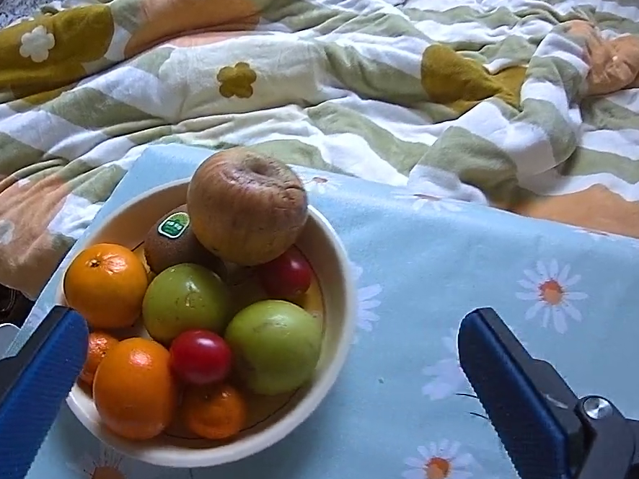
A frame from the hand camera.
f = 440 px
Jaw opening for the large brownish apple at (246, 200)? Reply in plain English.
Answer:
The real width of the large brownish apple at (246, 200) is roughly 70mm.
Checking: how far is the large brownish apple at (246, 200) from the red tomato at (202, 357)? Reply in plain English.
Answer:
The estimated distance from the red tomato at (202, 357) to the large brownish apple at (246, 200) is 86mm.
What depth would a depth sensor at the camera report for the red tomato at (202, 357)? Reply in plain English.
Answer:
From the lens, the red tomato at (202, 357) is about 214mm away.
